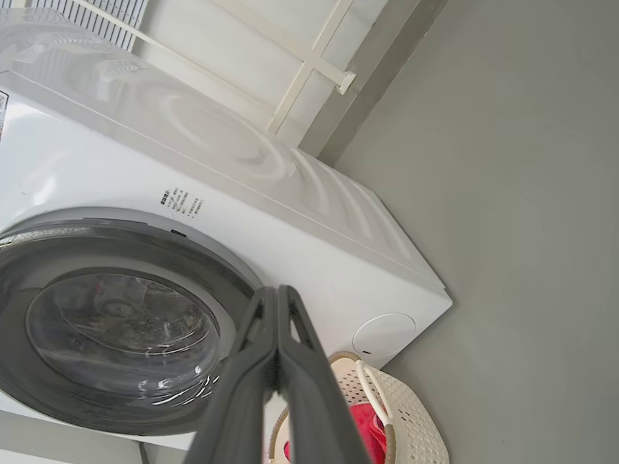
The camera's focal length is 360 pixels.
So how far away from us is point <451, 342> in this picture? 592 millimetres.
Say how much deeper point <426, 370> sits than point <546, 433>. 183 millimetres.
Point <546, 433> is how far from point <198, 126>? 646 millimetres.
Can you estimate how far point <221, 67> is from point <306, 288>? 1011 millimetres.
